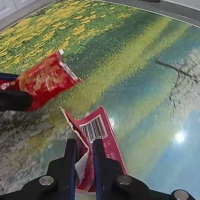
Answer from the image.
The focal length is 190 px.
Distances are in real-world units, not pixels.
Q: Between the spot at (113, 177) and the spot at (69, 106), what's the distance?
A: Measured in 3D, the distance from the spot at (113, 177) to the spot at (69, 106) is 115mm.
Q: What's the distance between the spot at (42, 166) and the spot at (94, 10)?
A: The segment joining the spot at (42, 166) and the spot at (94, 10) has a length of 310mm.
Q: The spot at (140, 27) and the spot at (113, 177): which of them is farther from the lens?
A: Of the spot at (140, 27) and the spot at (113, 177), the more remote from the camera is the spot at (140, 27).
Q: I'd like to know the distance between the spot at (114, 192) and the spot at (140, 27).
A: The distance of the spot at (114, 192) from the spot at (140, 27) is about 260mm.
Q: Which has the lower depth value, the spot at (53, 110) or the spot at (114, 192)?
A: Between the spot at (114, 192) and the spot at (53, 110), the nearer to the camera turns out to be the spot at (114, 192).
